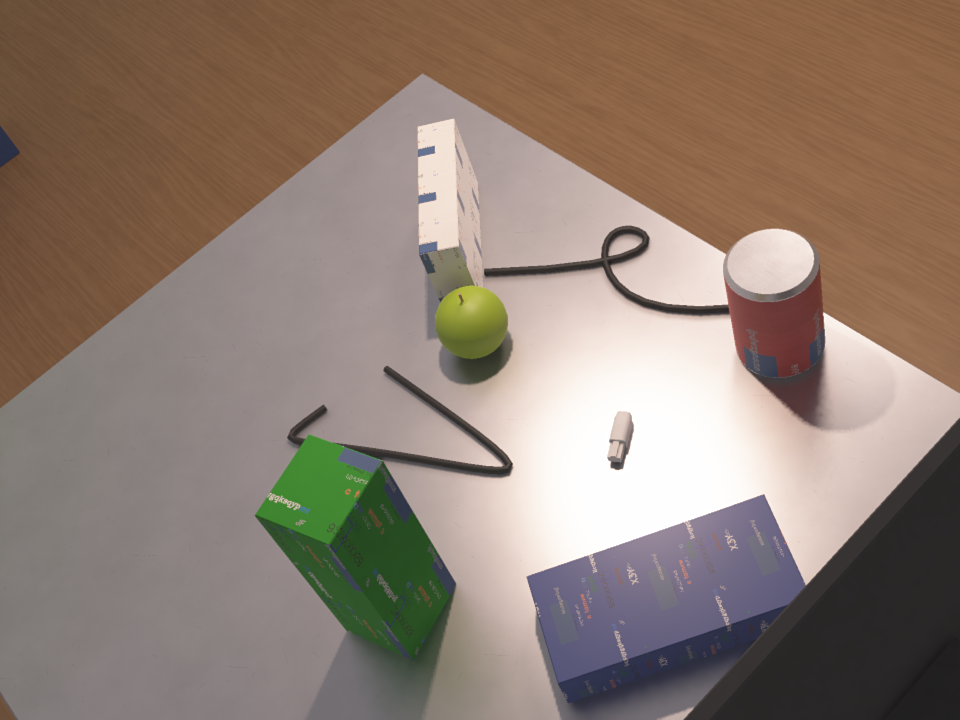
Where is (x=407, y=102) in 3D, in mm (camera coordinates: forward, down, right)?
(1387, -282, -79)

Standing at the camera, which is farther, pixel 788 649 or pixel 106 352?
pixel 106 352

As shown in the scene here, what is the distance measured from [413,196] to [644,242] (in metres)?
0.260

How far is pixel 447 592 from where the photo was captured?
1006 mm

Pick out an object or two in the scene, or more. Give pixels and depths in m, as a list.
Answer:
- box [665, 598]: 0.922 m

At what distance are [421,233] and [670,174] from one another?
1.058 metres

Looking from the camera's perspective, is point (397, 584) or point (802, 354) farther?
point (802, 354)

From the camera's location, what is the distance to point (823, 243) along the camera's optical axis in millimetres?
1937

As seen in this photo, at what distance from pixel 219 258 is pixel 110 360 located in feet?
0.501

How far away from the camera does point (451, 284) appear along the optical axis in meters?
1.152

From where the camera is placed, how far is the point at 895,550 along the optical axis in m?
0.481

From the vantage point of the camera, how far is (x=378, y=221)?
4.225 ft

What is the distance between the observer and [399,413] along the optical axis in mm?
1134

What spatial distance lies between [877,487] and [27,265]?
6.086 ft

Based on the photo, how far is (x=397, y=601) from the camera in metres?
0.939

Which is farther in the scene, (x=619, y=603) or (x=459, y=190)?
(x=459, y=190)

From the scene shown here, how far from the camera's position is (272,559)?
107.6 centimetres

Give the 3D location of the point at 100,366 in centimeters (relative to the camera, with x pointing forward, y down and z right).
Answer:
(126.7, 0.7, -37.9)
